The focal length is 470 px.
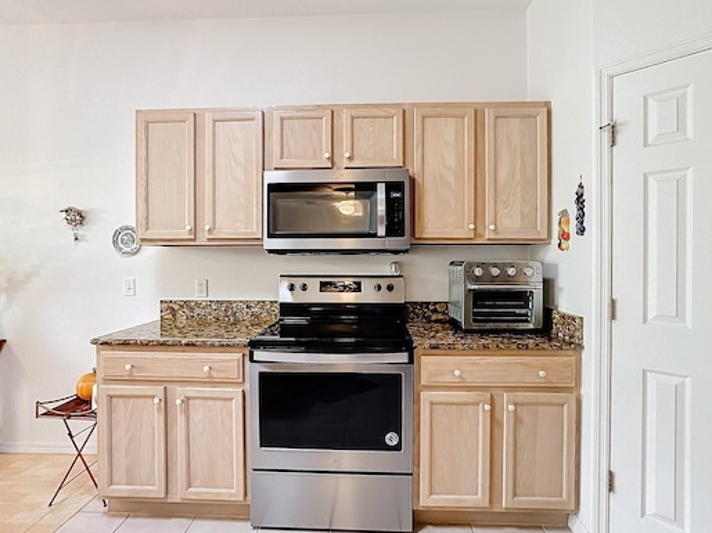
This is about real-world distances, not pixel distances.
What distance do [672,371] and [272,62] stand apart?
8.76 feet

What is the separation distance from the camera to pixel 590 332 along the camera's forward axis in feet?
6.81

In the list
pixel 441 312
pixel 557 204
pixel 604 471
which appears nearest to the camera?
pixel 604 471

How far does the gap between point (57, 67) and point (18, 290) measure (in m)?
1.47

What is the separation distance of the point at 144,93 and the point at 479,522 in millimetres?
3125

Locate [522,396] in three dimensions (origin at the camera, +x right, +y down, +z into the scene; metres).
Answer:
(0.77, 0.60, 2.19)

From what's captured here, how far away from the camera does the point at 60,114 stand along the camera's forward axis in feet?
9.90

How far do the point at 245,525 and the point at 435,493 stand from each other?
0.93m

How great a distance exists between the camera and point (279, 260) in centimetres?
294

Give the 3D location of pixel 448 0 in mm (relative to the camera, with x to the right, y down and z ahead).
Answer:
(539, -1556, 2729)

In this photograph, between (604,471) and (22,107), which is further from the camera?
(22,107)

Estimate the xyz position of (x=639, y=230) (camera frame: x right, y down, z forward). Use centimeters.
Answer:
(116, -15, 193)

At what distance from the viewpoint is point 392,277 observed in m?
2.73

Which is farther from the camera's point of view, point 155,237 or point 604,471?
point 155,237

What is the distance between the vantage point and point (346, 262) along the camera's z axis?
9.55 feet

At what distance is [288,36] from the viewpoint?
2.92m

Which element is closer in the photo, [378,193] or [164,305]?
[378,193]

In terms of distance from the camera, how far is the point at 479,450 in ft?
7.24

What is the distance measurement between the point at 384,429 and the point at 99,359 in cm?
143

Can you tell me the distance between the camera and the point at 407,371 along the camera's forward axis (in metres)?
2.20

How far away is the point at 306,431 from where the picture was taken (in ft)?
7.33

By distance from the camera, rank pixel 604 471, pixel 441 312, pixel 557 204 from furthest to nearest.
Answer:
pixel 441 312, pixel 557 204, pixel 604 471

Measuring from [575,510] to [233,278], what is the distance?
222 centimetres
